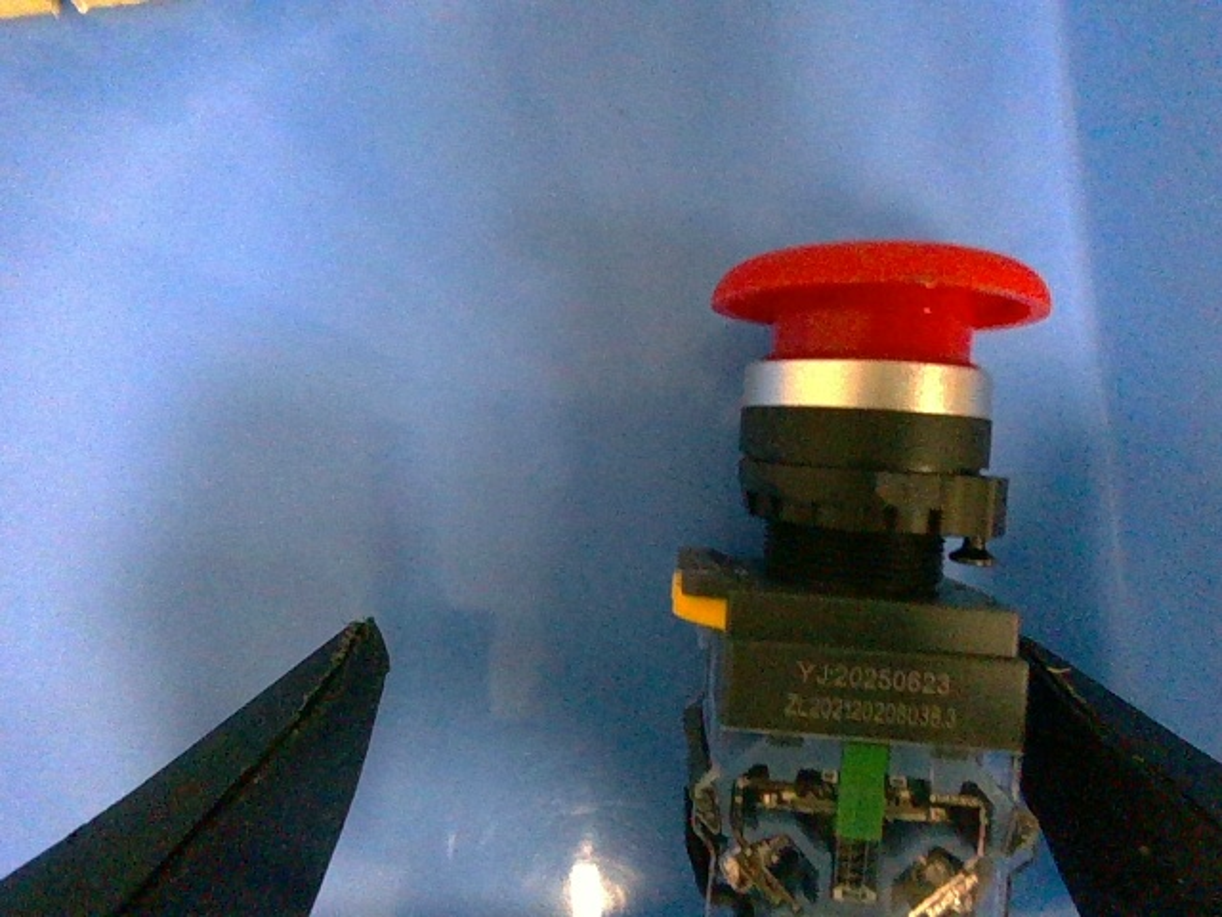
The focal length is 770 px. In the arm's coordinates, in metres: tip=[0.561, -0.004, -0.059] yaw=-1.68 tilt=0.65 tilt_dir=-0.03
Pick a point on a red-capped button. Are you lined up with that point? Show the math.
Red-capped button: at (877, 497)
Going straight down, the gripper lands at: (677, 630)
Error right in the picture ≈ 0.019 m
Error up in the picture ≈ 0.016 m
Picture right, in the arm's axes = (cos(yaw), sin(yaw)) = (cos(-1.68), sin(-1.68)) = (-0.109, -0.994)
Picture up, in the arm's axes = (-sin(yaw), cos(yaw)) = (0.994, -0.109)
Move = error right × picture right + error up × picture up = 0.019 × (-0.109, -0.994) + 0.016 × (0.994, -0.109) = (0.014, -0.021) m
Goal = tip + move = (0.561, -0.004) + (0.014, -0.021) = (0.575, -0.025) m
Length of the move = √(0.014² + (-0.021)²) = 0.025 m
Lined up (within 0.02 m)? 0.025 ≥ 0.02, so no
